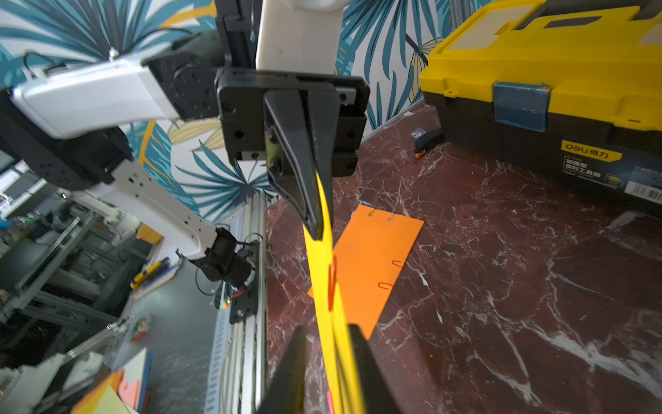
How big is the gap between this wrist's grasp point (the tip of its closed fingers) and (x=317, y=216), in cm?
4.9

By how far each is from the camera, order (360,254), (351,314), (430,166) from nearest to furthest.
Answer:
(351,314) → (360,254) → (430,166)

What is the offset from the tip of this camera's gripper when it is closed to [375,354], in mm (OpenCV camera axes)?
(74, 153, 243)

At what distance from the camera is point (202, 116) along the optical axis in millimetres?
232

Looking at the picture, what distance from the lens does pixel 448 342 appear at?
303 millimetres

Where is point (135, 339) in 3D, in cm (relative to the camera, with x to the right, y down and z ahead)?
(-53.2, 35.6, 65.1)

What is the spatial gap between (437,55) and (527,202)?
0.852ft

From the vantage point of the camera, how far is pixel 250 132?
156 mm

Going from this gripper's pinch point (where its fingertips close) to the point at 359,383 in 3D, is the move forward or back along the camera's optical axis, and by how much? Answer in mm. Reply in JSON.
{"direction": "back", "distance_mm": 27}

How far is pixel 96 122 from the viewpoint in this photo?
258mm

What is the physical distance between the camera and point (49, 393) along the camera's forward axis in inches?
27.26

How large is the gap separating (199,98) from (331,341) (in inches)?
8.83

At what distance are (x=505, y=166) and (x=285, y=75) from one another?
1.387ft

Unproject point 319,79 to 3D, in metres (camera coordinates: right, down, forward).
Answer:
(-0.004, -0.078, 0.157)

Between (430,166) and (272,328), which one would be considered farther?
(430,166)

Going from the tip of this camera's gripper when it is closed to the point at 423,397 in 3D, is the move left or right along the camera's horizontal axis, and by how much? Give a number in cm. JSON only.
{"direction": "right", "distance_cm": 12.0}

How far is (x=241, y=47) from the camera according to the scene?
0.686ft

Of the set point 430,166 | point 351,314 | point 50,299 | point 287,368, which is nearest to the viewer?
point 287,368

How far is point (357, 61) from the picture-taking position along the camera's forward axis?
63.1cm

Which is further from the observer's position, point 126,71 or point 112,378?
point 112,378

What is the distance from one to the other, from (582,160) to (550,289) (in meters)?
0.155

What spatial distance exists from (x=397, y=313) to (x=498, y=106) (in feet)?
1.027

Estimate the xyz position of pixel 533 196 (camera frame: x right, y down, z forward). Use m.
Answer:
(0.316, -0.010, 0.352)

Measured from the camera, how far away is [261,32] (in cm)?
13.4

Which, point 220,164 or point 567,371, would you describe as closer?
point 567,371

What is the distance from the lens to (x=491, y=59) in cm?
30.5

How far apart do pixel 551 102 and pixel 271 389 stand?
1.217 feet
